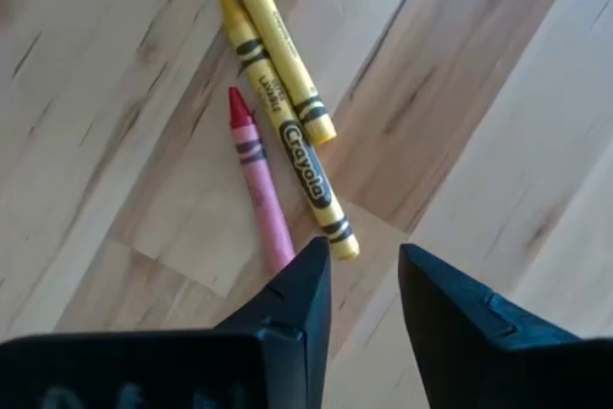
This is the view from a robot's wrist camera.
(1) Distance and direction, both horizontal and vertical, from the gripper's aim to the pink crayon at (x=252, y=156) in inches? Number only. Count right and down as positive.
Solution: (-1.5, -0.8)
(2) What distance along the pointing axis separates the jaws from the pink crayon at (x=252, y=156) in inches? Number only.
Solution: 1.0
(3) Is the gripper going to be short of the yellow crayon at (x=244, y=37) even after moving 0.9 inches in the direction it points? Answer yes or no.
Solution: Yes
(4) Move the end effector until it points at the yellow crayon at (x=244, y=37) — how far in each direction, sideways and vertical in inches? Number only. Positive means right and down.
Solution: (-1.5, -2.2)
